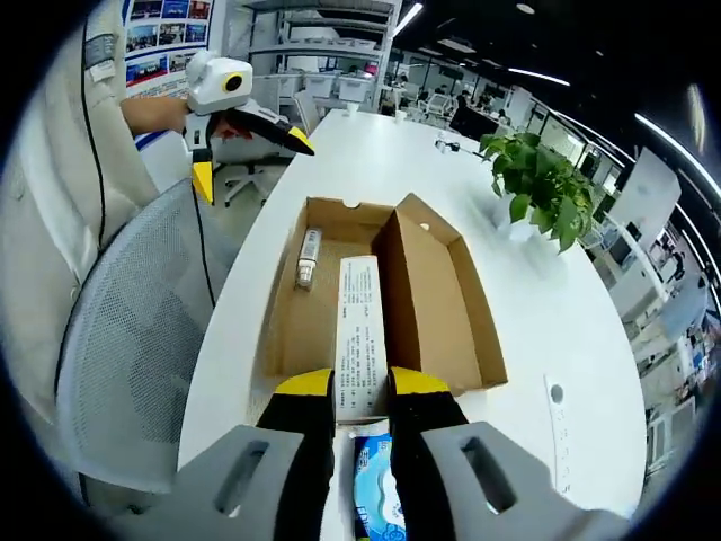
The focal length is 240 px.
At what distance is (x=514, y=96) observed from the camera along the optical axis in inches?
157.76

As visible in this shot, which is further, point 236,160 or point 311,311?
point 236,160

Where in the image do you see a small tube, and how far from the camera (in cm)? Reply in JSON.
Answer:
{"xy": [306, 257], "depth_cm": 36.4}

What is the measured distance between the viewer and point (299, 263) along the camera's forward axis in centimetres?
35.9

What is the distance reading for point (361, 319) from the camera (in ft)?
0.452

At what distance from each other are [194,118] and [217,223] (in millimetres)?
200

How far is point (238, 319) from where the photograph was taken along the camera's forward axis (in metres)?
0.306

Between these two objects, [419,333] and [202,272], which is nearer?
[419,333]

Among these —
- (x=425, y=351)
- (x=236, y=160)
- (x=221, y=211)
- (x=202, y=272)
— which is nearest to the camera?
(x=425, y=351)

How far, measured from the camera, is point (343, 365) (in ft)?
0.382

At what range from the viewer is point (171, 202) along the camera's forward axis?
253mm

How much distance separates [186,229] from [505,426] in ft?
1.862

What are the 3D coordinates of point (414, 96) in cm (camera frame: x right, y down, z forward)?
(130.7, -424.8, 474.4)

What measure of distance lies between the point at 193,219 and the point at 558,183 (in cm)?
72.2

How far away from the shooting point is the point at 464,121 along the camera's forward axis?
232.4 centimetres

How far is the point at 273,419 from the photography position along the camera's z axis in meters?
0.064

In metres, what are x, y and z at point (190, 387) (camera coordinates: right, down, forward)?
(-0.224, 0.159, 0.222)

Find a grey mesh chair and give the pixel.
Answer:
(123, 337)

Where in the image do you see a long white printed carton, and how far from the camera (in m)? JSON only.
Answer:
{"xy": [361, 334], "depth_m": 0.131}

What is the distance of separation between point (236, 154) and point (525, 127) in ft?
21.879
